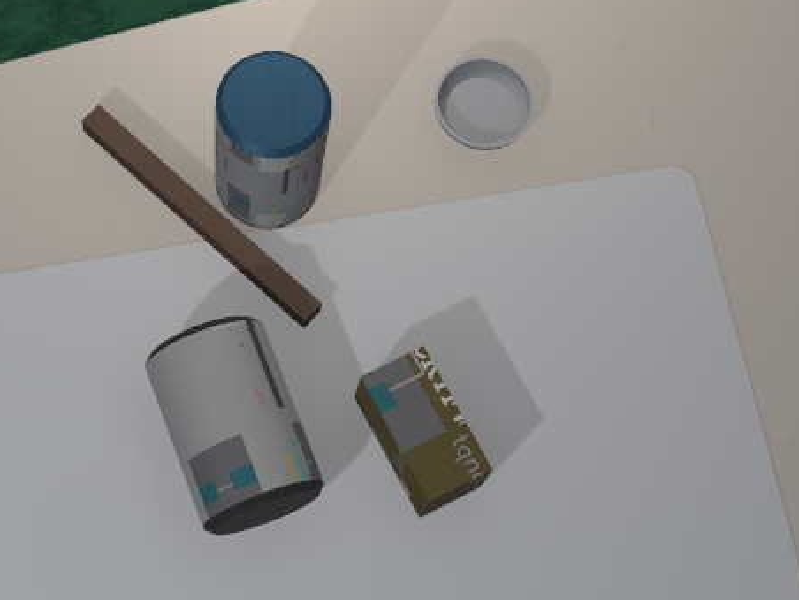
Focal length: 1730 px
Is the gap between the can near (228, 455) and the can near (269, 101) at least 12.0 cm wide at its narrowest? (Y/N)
N
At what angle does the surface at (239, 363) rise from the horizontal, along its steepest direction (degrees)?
19
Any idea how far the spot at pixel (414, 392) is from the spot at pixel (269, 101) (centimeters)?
18.7
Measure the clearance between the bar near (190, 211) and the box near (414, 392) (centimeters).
5.3
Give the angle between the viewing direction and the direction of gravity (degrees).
19
